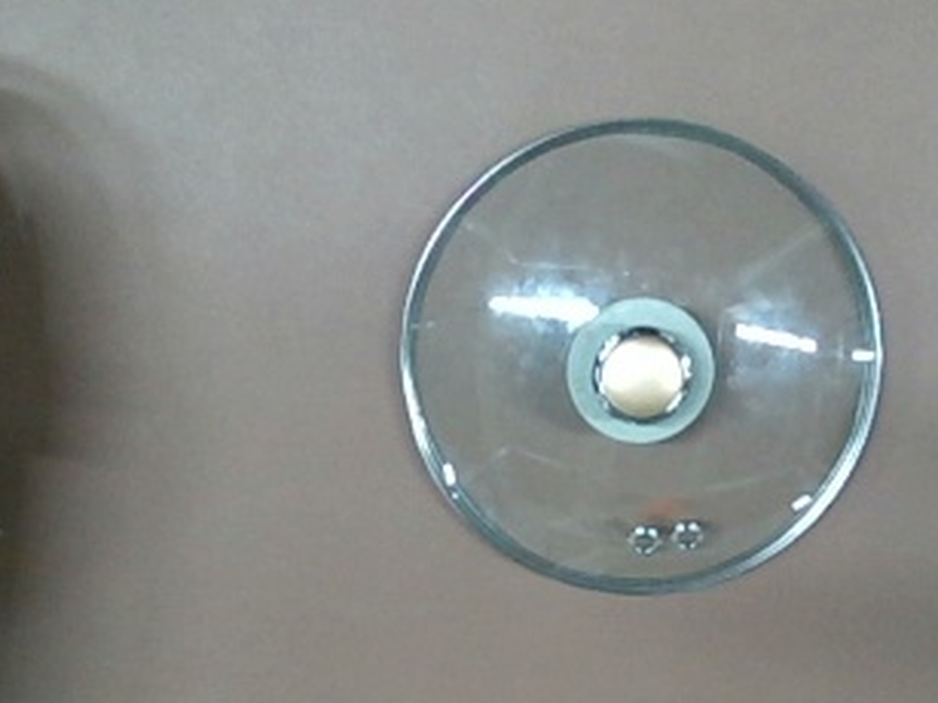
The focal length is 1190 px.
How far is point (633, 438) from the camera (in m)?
0.574
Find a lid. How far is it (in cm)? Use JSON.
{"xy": [643, 349], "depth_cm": 55.8}
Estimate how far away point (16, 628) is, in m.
0.647
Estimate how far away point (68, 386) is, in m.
0.625
